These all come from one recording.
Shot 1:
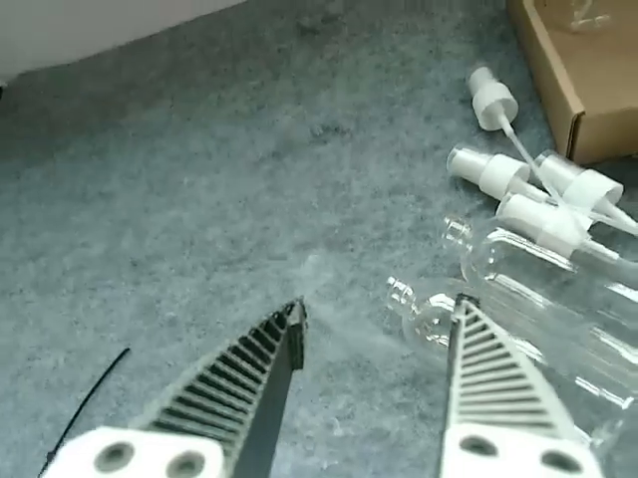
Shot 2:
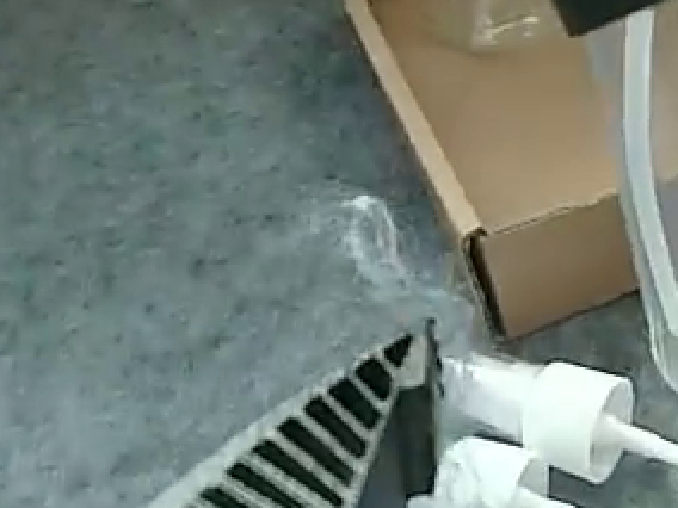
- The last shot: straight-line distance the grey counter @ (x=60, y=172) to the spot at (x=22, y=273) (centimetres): 3.8
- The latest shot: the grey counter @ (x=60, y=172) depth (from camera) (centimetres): 34.1
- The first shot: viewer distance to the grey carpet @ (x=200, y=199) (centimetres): 33.1
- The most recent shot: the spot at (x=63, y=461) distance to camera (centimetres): 27.4
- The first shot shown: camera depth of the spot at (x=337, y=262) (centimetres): 26.9
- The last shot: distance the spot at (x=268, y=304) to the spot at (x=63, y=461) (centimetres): 6.2
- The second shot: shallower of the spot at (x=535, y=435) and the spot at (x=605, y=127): spot at (x=535, y=435)
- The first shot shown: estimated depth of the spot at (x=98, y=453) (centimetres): 7.2
